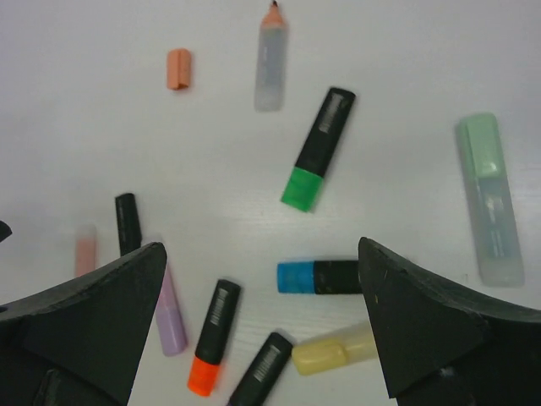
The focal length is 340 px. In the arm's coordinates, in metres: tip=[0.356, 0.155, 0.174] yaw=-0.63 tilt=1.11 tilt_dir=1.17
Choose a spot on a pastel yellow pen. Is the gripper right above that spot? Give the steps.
Pastel yellow pen: pixel (334, 351)
Where the gripper would land: (338, 255)
Gap right in the image: about -0.004 m
Gap up in the image: about -0.072 m
Image right, in the arm's axes = (cos(yaw), sin(yaw)) = (cos(-0.63), sin(-0.63)) = (0.808, -0.589)
Image up, in the arm's axes = (-sin(yaw), cos(yaw)) = (0.589, 0.808)
Move = gap right * image right + gap up * image up = -0.004 * (0.808, -0.589) + (-0.072) * (0.589, 0.808) = (-0.046, -0.056) m
Goal = tip + move = (0.356, 0.155) + (-0.046, -0.056) = (0.310, 0.099) m
Length of the move = sqrt((-0.046)^2 + (-0.056)^2) = 0.072 m
Lined up (within 0.02 m)? 0.072 >= 0.02, so no
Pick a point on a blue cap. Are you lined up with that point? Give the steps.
Blue cap: pixel (295, 277)
Where the gripper would land: (338, 255)
Gap right in the image: about -0.033 m
Gap up in the image: about -0.016 m
Image right, in the arm's axes = (cos(yaw), sin(yaw)) = (cos(-0.63), sin(-0.63)) = (0.808, -0.589)
Image up, in the arm's axes = (-sin(yaw), cos(yaw)) = (0.589, 0.808)
Move = gap right * image right + gap up * image up = -0.033 * (0.808, -0.589) + (-0.016) * (0.589, 0.808) = (-0.036, 0.007) m
Goal = tip + move = (0.356, 0.155) + (-0.036, 0.007) = (0.320, 0.162) m
Length of the move = sqrt((-0.036)^2 + 0.007^2) = 0.037 m
Lined up (within 0.02 m)? 0.037 >= 0.02, so no
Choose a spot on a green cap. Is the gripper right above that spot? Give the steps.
Green cap: pixel (302, 188)
Where the gripper would land: (338, 255)
Gap right in the image: about -0.023 m
Gap up in the image: about 0.055 m
Image right, in the arm's axes = (cos(yaw), sin(yaw)) = (cos(-0.63), sin(-0.63)) = (0.808, -0.589)
Image up, in the arm's axes = (-sin(yaw), cos(yaw)) = (0.589, 0.808)
Move = gap right * image right + gap up * image up = -0.023 * (0.808, -0.589) + 0.055 * (0.589, 0.808) = (0.014, 0.058) m
Goal = tip + move = (0.356, 0.155) + (0.014, 0.058) = (0.370, 0.213) m
Length of the move = sqrt(0.014^2 + 0.058^2) = 0.060 m
Lined up (within 0.02 m)? 0.060 >= 0.02, so no
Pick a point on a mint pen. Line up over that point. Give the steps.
Mint pen: pixel (490, 199)
Where the gripper would land: (338, 255)
Gap right in the image: about 0.108 m
Gap up in the image: about 0.035 m
Image right, in the arm's axes = (cos(yaw), sin(yaw)) = (cos(-0.63), sin(-0.63)) = (0.808, -0.589)
Image up, in the arm's axes = (-sin(yaw), cos(yaw)) = (0.589, 0.808)
Move = gap right * image right + gap up * image up = 0.108 * (0.808, -0.589) + 0.035 * (0.589, 0.808) = (0.108, -0.035) m
Goal = tip + move = (0.356, 0.155) + (0.108, -0.035) = (0.464, 0.120) m
Length of the move = sqrt(0.108^2 + (-0.035)^2) = 0.114 m
Already lined up (within 0.02 m)? 0.114 >= 0.02, so no
